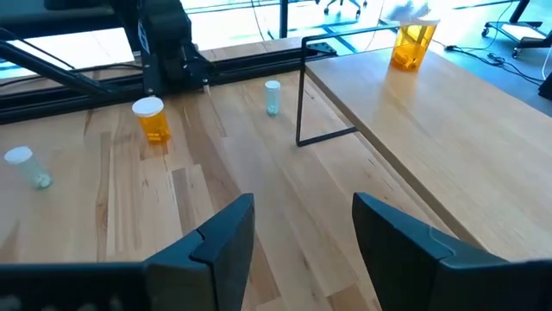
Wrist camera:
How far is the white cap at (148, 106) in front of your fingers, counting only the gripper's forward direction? 13.1 in
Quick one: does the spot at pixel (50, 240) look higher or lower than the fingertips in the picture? lower
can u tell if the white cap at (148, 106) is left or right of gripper left
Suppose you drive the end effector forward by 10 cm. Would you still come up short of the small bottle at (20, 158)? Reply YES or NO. YES
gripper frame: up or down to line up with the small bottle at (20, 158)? down
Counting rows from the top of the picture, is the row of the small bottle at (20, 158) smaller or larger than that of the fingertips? smaller
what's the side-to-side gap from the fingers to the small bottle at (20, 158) 13.7 in to the left
